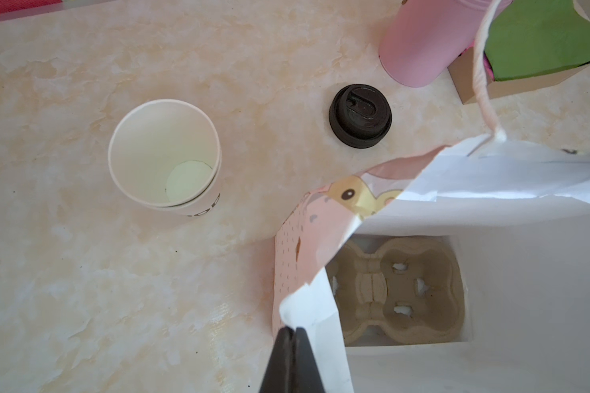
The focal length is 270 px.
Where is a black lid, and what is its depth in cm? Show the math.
Position in the image: (359, 110)
Edges: (332, 102), (388, 130)
Size in pixels = √((388 − 332)² + (130 − 102)²) = 63 px
True size ≈ 8.6 cm
Distance = focal length × true size ÷ size in pixels = 270 × 8.6 ÷ 63 = 36.9 cm
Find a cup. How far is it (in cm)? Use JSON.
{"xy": [165, 156], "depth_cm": 29.3}
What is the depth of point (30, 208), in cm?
31.1
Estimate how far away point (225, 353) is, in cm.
30.2
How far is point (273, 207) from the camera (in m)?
0.350
